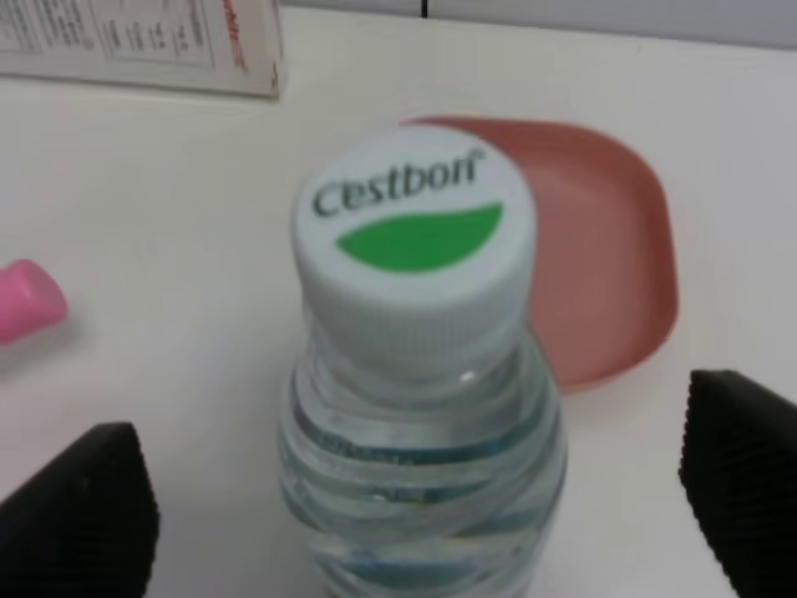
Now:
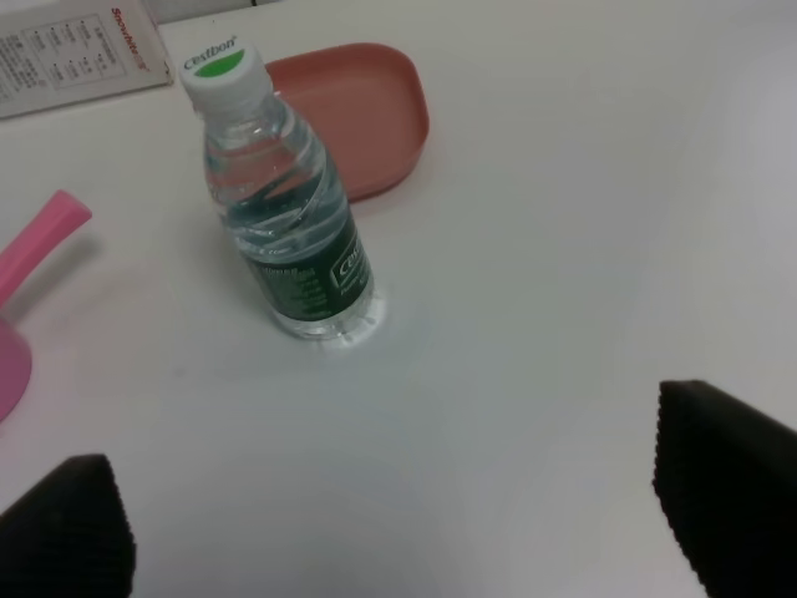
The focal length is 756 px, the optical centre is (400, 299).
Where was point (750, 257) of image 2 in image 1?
out of view
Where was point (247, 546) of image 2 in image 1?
out of view
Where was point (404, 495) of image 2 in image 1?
out of view
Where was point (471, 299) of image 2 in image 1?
out of view
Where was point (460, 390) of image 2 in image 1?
out of view
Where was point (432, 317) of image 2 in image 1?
out of view
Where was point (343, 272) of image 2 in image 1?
out of view
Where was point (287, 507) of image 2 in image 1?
out of view
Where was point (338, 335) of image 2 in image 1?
out of view
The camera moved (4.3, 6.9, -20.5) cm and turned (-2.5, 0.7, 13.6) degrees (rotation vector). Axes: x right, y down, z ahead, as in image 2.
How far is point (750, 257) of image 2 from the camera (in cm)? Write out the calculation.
In image 1: out of view, so can't triangulate
Depth ~ 37.1 cm
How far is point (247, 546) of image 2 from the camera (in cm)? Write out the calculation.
In image 1: out of view, so can't triangulate
Depth ~ 32.1 cm
